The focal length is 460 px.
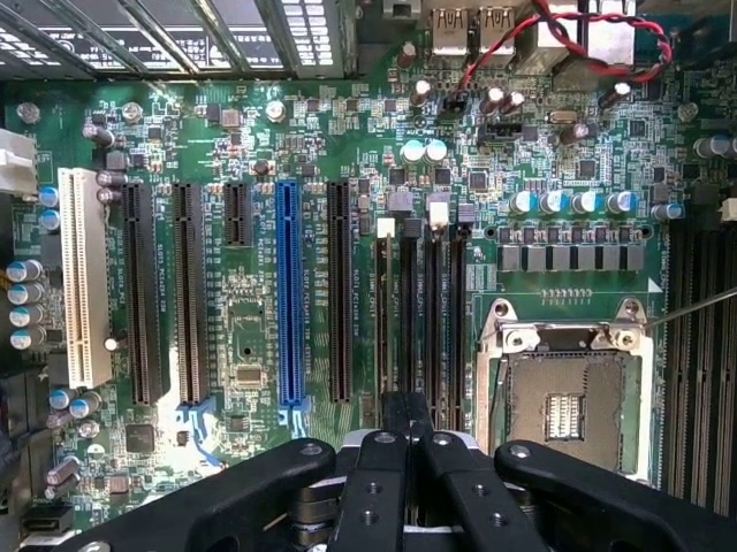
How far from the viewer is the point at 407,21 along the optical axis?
170mm

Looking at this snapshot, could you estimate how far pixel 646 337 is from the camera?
0.194m

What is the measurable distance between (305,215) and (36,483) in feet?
0.510

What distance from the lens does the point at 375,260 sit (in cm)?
18.9

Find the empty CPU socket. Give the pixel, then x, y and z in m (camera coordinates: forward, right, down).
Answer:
(564, 391), at (0.194, 0.085, 0.047)

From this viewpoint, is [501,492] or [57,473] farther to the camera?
[57,473]

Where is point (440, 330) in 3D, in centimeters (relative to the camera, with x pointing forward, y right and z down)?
(19.0, 3.0, 2.1)

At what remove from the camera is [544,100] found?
187 mm

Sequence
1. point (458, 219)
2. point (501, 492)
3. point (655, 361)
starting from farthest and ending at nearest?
1. point (655, 361)
2. point (458, 219)
3. point (501, 492)

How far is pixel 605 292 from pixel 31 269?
0.239 metres

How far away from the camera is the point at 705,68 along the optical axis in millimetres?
187

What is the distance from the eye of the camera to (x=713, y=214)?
178 mm

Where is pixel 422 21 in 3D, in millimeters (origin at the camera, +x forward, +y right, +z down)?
(173, 21, -100)

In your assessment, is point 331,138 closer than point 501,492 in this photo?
No

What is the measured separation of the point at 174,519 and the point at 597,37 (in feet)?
0.618

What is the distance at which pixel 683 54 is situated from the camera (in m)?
0.185

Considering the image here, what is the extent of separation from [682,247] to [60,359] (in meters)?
0.264

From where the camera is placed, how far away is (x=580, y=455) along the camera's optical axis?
0.196 m
